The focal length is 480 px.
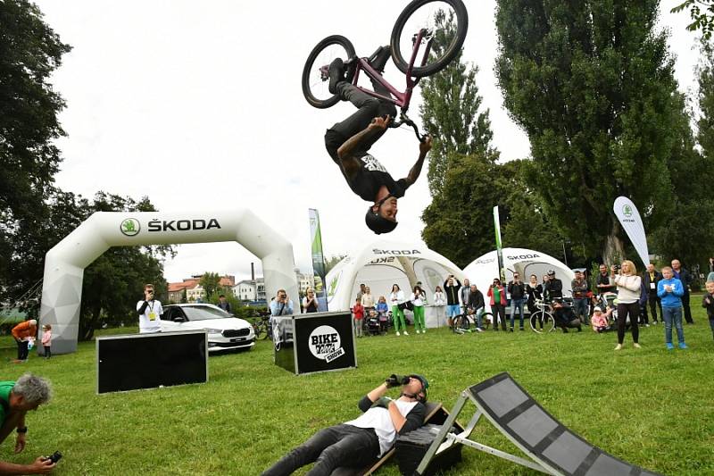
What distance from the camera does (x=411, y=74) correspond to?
436cm

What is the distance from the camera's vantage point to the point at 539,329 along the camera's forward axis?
13.6 meters

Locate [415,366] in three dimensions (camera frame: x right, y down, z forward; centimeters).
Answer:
(104, 229, 851)

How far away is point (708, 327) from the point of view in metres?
11.2

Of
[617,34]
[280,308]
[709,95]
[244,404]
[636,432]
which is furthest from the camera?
[709,95]

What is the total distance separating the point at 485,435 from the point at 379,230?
2197 mm

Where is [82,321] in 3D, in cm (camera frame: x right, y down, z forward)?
(-1366, 413, 2378)

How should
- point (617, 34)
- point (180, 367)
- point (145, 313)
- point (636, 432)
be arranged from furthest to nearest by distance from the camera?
1. point (617, 34)
2. point (145, 313)
3. point (180, 367)
4. point (636, 432)

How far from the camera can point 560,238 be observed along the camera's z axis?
1604 inches

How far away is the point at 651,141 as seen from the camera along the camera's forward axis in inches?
767

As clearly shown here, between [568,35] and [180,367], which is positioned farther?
[568,35]

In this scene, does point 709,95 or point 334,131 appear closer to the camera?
point 334,131

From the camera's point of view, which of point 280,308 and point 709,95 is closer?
point 280,308

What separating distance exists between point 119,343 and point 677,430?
767 centimetres

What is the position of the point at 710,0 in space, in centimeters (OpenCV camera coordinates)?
(381, -255, 514)

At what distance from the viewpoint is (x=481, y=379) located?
693cm

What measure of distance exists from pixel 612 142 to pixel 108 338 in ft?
64.7

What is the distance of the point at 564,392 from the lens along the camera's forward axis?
5.84 meters

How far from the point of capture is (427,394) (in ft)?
20.1

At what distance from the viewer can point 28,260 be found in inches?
830

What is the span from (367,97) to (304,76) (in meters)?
1.31

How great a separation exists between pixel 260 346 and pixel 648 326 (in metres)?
10.7

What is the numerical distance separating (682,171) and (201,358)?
3531 centimetres
